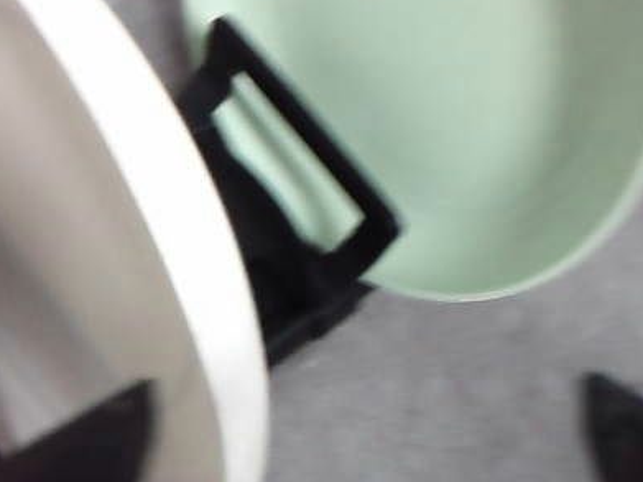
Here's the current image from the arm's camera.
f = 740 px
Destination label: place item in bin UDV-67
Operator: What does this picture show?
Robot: It is a blurry close-up of a pale green round dish, a black object with a rectangular opening, and a large white curved object on a grey surface.
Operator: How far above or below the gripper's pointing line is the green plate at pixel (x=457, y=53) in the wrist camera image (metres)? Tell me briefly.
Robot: It's 0.043 m up.
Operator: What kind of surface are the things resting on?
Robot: They are on a plain grey surface.
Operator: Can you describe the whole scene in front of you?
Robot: A pale green, rounded dish fills the upper right, and a large white object with a curved rim takes up the left side. Between them is a black object with a rectangular frame that overlaps the green dish. Dark gripper tips show at the bottom corners, over a grey surface.
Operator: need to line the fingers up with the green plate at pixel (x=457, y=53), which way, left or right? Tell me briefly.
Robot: My answer: right.
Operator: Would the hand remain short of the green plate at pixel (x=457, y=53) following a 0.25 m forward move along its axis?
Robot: No
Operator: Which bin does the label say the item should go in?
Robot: Bin UDV-67
